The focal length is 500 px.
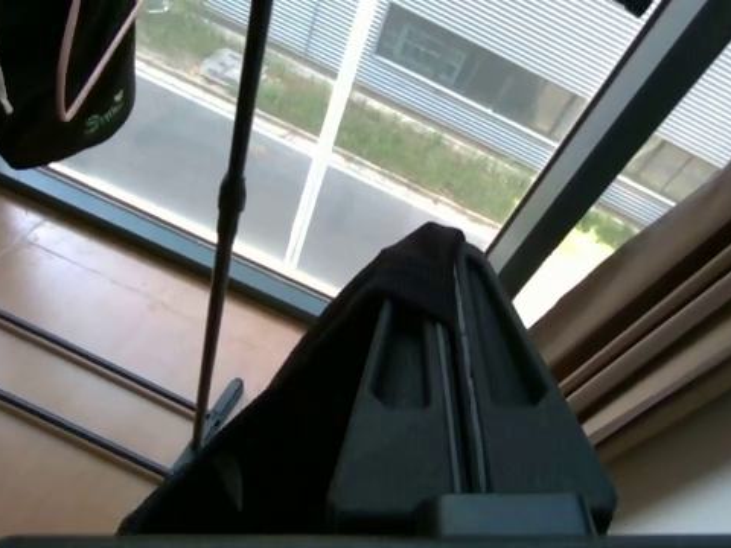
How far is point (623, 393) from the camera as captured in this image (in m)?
0.95

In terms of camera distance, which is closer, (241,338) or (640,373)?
(640,373)

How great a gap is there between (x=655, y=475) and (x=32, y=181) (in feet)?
5.70

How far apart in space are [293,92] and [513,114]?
46.8 cm

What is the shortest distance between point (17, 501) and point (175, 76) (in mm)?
950

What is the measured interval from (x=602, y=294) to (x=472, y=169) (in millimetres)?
377

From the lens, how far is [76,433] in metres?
1.14

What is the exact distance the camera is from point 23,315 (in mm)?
1260

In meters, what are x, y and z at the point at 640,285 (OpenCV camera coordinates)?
(0.537, 0.023, 0.919)

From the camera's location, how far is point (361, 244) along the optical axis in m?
1.33

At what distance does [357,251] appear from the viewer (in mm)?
1358

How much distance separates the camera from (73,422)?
3.777 ft

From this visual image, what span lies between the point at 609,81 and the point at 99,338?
1.28 metres

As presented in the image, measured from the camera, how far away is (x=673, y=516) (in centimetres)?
93.0

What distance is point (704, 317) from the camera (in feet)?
2.64

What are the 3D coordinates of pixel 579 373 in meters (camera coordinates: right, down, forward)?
(0.465, 0.216, 1.031)

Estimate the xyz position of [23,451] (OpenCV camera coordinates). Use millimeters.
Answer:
(-723, 378, 1094)

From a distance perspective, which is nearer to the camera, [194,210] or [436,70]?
[436,70]

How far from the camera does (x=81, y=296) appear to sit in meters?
1.33

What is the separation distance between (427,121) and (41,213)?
1121 millimetres

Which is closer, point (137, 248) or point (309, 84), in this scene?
point (309, 84)
